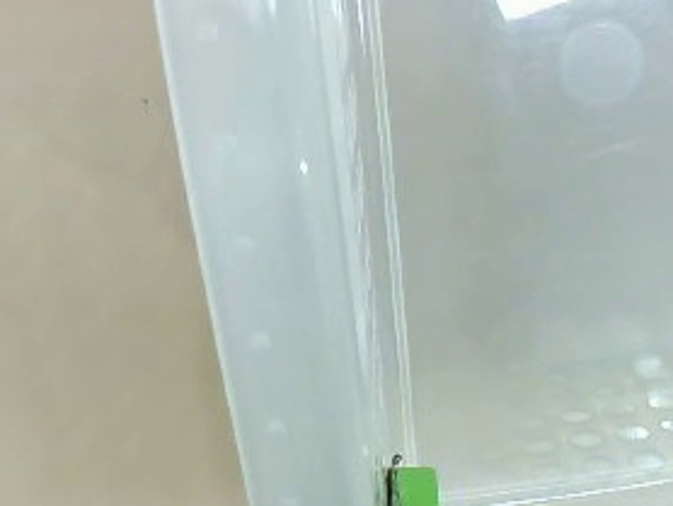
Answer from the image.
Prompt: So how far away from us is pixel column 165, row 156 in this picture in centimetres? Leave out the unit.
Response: 21.5

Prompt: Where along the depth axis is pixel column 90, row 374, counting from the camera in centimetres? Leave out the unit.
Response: 23.5

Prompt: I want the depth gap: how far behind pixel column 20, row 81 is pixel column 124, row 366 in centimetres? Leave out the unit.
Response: 3.1

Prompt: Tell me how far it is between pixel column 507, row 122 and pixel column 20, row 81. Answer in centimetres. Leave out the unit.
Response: 12.0

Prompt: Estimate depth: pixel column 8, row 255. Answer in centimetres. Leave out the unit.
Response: 22.0

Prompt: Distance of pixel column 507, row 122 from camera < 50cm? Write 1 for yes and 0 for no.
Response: 1

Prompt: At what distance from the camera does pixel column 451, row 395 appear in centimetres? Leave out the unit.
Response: 24.2

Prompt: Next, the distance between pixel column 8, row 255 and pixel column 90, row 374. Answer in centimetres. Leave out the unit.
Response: 4.0

